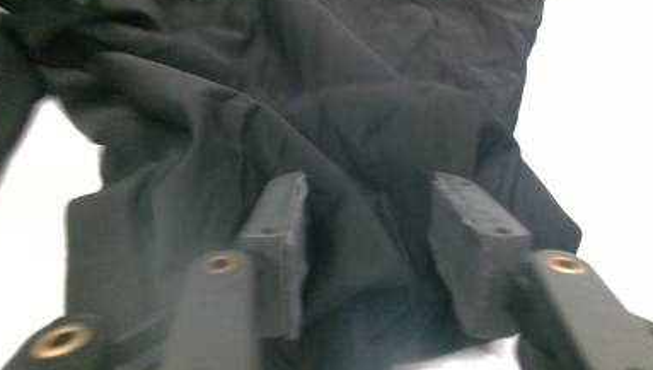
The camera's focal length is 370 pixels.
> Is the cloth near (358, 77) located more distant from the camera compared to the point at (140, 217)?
yes
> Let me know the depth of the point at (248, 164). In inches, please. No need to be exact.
6in
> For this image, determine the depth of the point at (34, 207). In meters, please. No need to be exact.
0.15m
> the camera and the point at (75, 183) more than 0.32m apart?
no
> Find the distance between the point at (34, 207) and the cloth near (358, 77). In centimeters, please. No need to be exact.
14cm
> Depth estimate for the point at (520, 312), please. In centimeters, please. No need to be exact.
7cm
